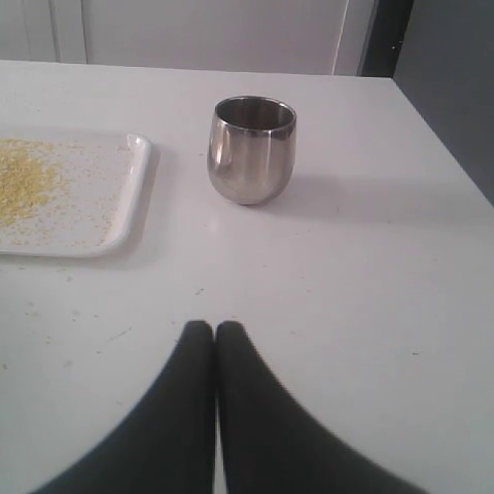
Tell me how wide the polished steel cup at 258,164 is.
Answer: I'd say 7.2 cm.
